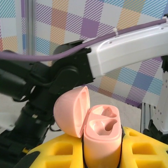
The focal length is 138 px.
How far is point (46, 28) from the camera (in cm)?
76.3
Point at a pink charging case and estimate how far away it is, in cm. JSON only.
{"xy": [101, 138], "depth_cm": 6.4}
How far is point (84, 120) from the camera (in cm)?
8.0
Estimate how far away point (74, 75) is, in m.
0.21
